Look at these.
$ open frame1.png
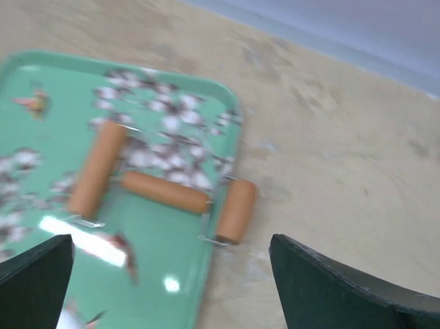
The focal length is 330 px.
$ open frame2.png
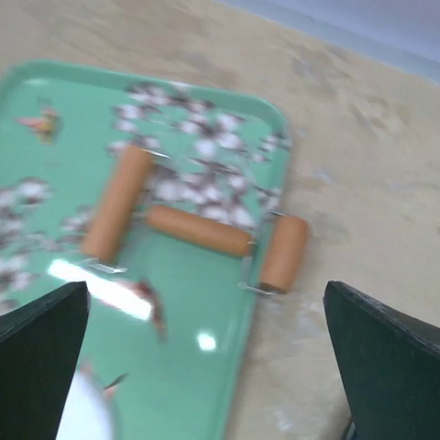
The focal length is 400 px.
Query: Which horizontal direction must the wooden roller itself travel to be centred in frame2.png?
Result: right
